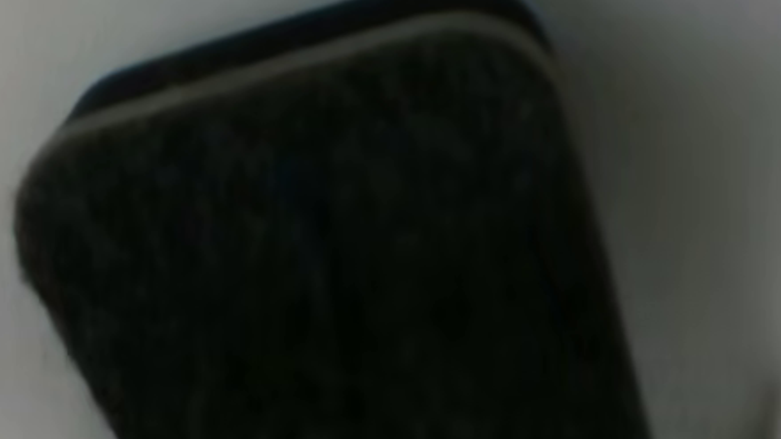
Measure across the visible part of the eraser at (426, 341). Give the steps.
Physical size ≈ 4.6 cm
Endpoints: (109, 421), (615, 294)
Size in pixels = √((615 - 109)² + (421 - 294)²) = 522 px
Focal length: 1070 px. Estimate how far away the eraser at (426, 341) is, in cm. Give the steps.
Depth = focal length × physical size / size in pixels = 1070 × 4.6 / 522 = 9.4 cm
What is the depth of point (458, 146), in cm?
8.7
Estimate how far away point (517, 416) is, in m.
0.10
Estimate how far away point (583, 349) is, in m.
0.10
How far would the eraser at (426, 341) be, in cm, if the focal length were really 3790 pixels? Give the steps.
Depth = focal length × physical size / size in pixels = 3790 × 4.6 / 522 = 33.4 cm
